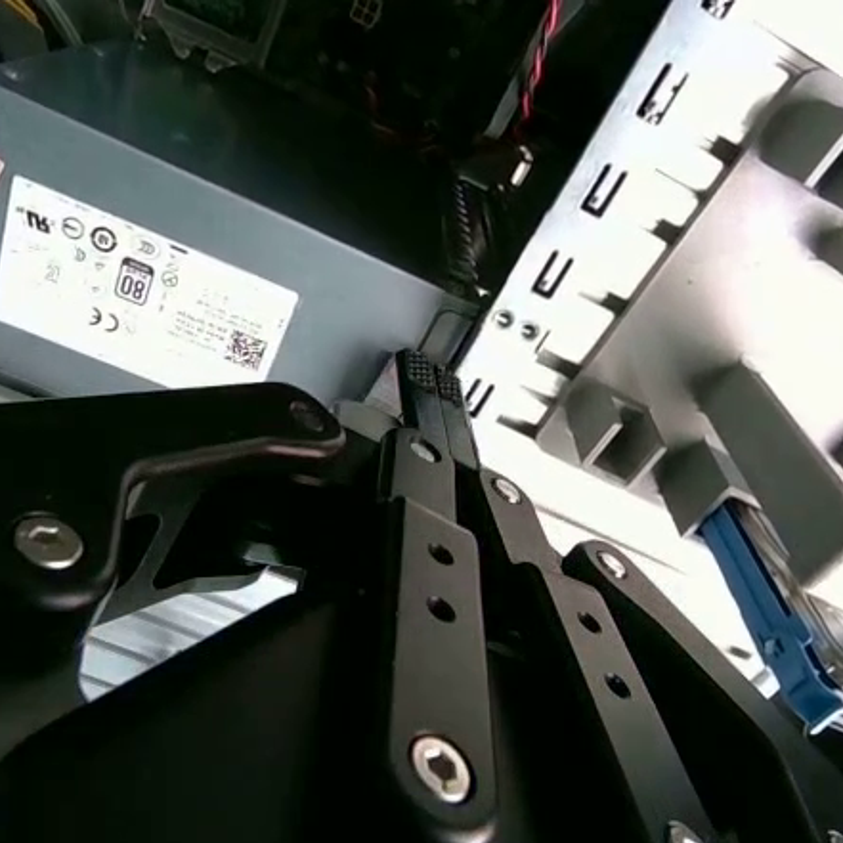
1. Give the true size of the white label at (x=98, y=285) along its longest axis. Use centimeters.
7.7 centimeters
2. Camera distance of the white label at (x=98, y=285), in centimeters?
20.5 centimeters
